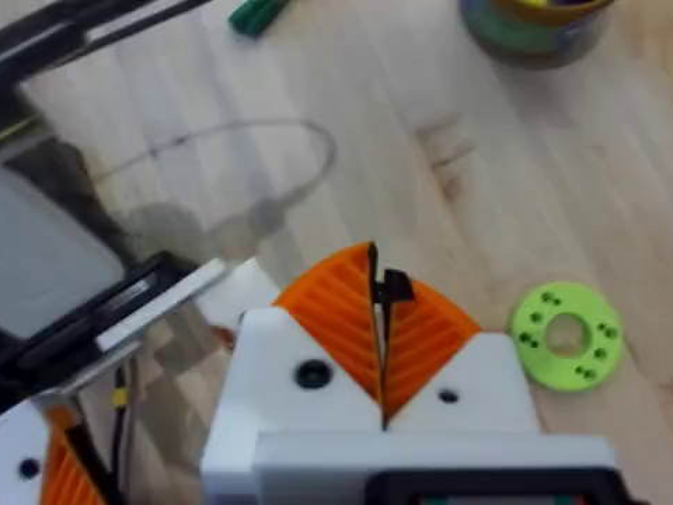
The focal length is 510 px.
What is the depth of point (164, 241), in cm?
45.3
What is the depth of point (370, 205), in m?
0.45
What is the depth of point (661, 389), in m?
0.42
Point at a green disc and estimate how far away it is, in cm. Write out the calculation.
Pixel: (578, 372)
Edge pixels: (526, 296), (606, 375)
Span in the image = √((606 − 526)² + (375 − 296)²) = 112 px
Actual span ≈ 8.7 cm
Distance from the camera = focal length × actual span ÷ span in the image = 510 × 8.7 ÷ 112 = 39.6 cm
